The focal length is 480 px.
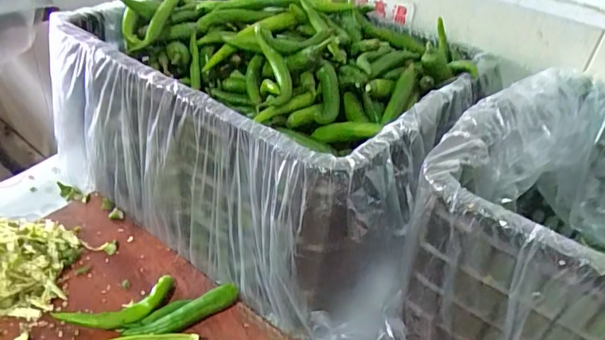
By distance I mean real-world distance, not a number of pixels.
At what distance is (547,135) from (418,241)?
20.1cm

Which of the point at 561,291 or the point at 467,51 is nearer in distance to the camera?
the point at 561,291

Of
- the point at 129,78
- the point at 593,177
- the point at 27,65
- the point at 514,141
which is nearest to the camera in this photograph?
the point at 514,141

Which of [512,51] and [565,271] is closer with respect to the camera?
[565,271]

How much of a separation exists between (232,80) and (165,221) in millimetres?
206

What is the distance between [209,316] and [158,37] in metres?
0.366

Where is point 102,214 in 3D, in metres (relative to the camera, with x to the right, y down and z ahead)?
(-0.285, 0.063, 0.675)

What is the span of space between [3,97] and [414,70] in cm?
173.3

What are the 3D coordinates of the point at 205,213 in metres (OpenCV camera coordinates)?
(-0.118, 0.053, 0.579)

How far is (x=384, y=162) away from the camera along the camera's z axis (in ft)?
1.412

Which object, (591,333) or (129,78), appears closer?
(591,333)

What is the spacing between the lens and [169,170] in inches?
22.55

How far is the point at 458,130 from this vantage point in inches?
17.05

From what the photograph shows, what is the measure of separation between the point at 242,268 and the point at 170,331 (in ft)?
0.350

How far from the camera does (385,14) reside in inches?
27.91

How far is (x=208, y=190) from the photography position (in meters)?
0.548

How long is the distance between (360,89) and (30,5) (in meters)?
1.030

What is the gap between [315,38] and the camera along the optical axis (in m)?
0.574

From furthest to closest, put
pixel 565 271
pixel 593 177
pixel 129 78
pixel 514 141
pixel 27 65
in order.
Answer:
pixel 27 65, pixel 593 177, pixel 129 78, pixel 514 141, pixel 565 271

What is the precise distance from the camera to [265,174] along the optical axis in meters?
0.454

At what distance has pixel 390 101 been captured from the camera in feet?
1.853

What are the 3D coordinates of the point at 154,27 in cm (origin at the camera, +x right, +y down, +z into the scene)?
(-19.4, -18.6, 63.3)

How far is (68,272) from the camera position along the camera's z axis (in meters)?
0.593
